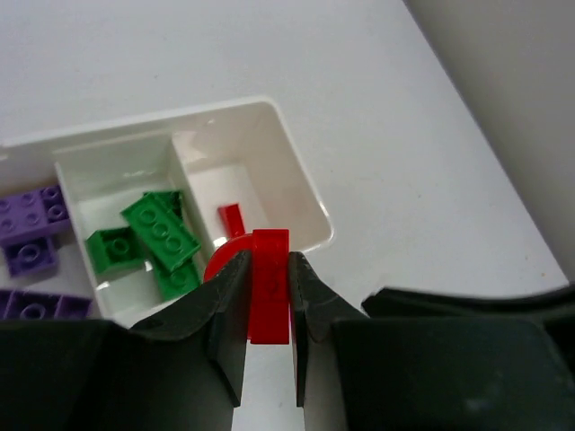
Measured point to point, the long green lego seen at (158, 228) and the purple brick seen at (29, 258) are 4 inches apart.
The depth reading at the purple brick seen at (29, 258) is 11 inches.
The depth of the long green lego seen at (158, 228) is 11 inches.
